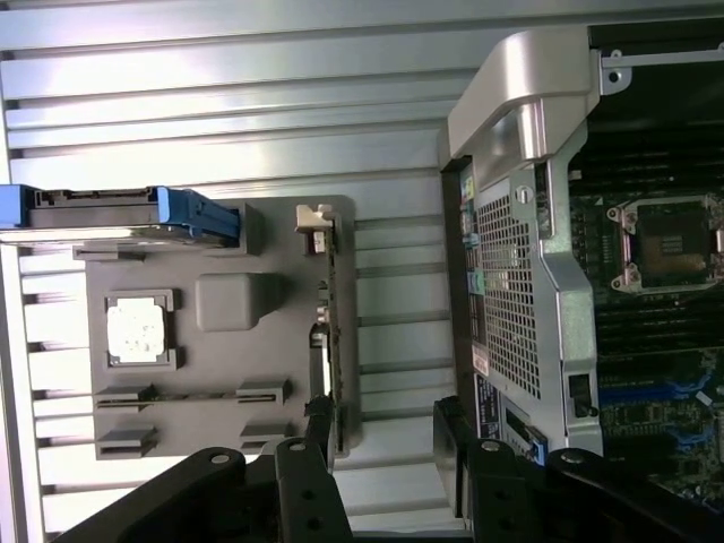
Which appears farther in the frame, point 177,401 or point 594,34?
point 177,401

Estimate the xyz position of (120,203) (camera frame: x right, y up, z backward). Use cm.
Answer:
(-11.4, 3.5, -21.0)

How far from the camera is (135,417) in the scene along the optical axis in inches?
14.07

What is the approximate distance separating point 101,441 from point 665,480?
17.61 inches

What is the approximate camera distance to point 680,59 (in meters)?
0.202

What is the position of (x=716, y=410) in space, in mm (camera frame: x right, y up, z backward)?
(287, -107, -355)

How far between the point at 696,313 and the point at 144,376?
1.465 ft

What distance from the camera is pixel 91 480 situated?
368mm

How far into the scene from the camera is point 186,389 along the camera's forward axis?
0.361 metres

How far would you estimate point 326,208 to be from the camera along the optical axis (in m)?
0.243

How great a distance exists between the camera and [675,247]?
1.150 feet

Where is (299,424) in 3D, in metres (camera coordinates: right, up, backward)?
(-0.050, -0.120, -0.360)

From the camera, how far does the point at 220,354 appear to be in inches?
14.21

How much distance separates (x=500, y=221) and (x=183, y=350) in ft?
0.861

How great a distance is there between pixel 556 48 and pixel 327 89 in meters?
0.208

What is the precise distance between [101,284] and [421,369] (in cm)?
27.0

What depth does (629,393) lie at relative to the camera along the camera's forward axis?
1.159 ft

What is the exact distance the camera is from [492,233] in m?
0.286

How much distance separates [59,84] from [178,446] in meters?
0.314

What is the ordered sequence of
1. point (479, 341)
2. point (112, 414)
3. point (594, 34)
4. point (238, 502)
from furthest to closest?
1. point (112, 414)
2. point (479, 341)
3. point (594, 34)
4. point (238, 502)

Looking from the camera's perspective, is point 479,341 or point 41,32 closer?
point 479,341

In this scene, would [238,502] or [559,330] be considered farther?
[559,330]

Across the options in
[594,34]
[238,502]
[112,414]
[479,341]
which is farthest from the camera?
[112,414]
